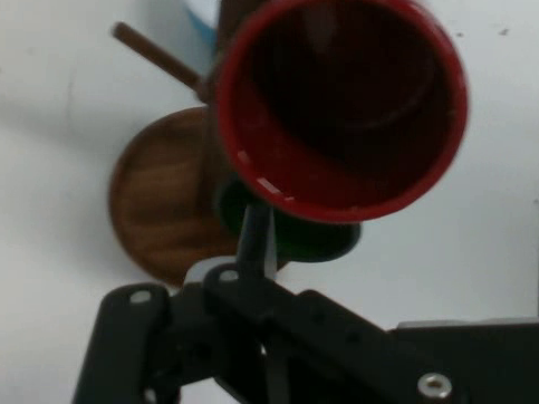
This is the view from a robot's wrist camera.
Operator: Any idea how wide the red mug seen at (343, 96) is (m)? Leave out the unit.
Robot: 0.096
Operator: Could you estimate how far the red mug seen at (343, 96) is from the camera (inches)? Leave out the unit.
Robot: 13.9
